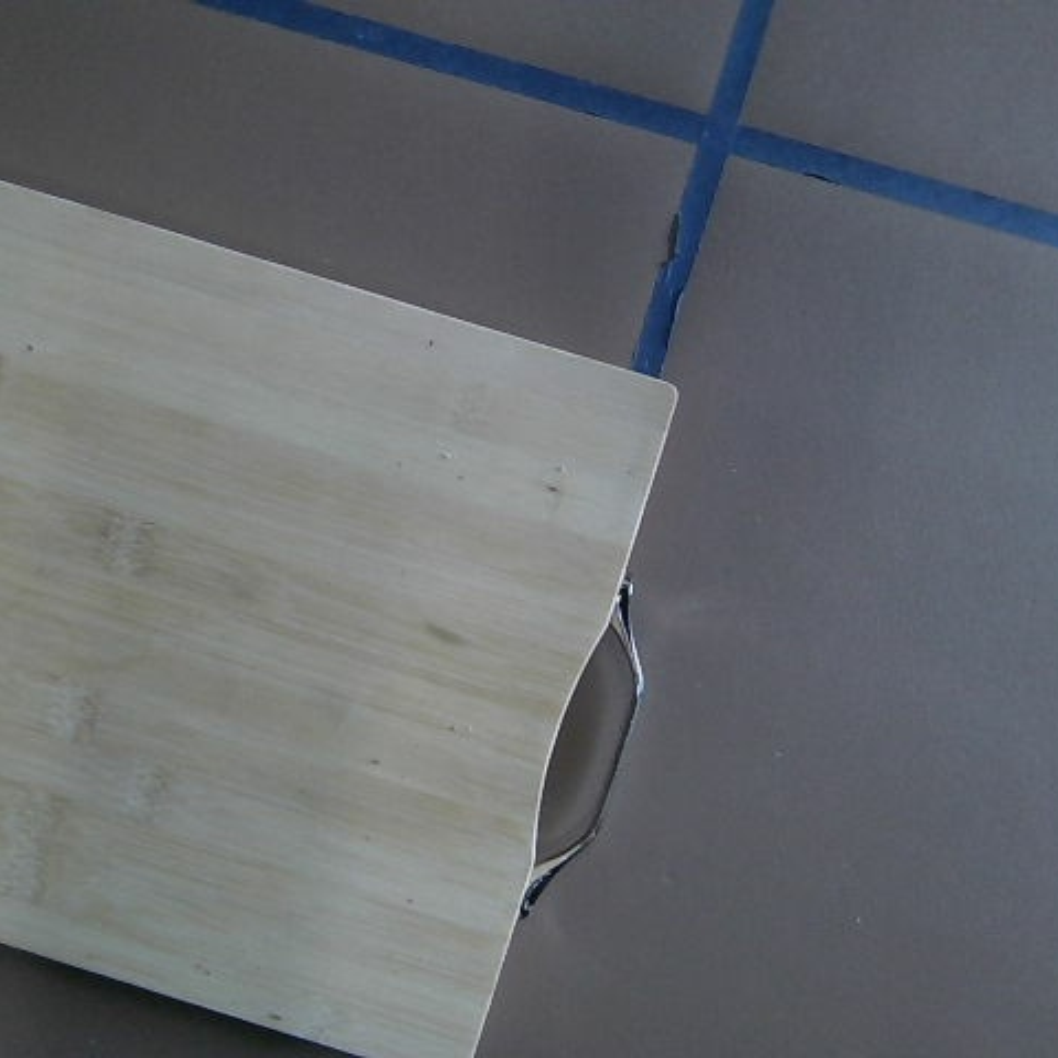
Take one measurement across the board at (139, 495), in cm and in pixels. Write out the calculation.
Physical span ≈ 24.2 cm
Edges: (4, 941), (215, 247)
Apparent span = √((215 − 4)² + (941 − 247)²) = 725 px
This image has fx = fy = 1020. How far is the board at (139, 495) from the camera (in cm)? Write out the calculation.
Depth = focal length × physical span ÷ apparent span = 1020 × 24.2 ÷ 725 = 34.0 cm
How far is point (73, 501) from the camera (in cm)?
33.7
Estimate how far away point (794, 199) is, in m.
0.341
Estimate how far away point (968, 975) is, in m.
0.342
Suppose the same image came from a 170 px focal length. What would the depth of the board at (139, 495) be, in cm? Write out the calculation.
Depth = focal length × physical span ÷ apparent span = 170 × 24.2 ÷ 725 = 5.7 cm
